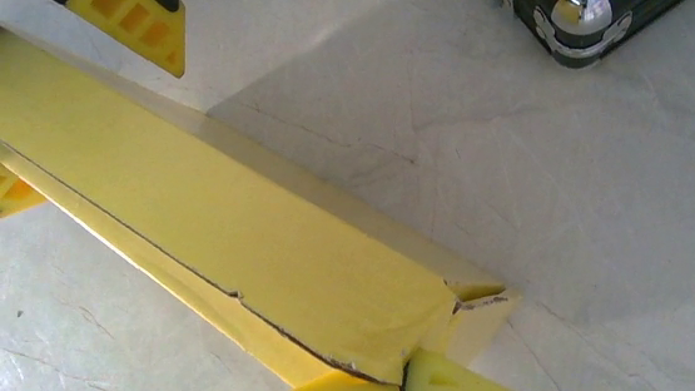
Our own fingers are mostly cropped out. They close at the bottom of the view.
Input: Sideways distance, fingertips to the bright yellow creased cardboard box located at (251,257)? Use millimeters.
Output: left 31 mm
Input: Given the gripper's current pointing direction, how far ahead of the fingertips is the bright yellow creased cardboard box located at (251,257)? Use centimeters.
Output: 1.7 cm
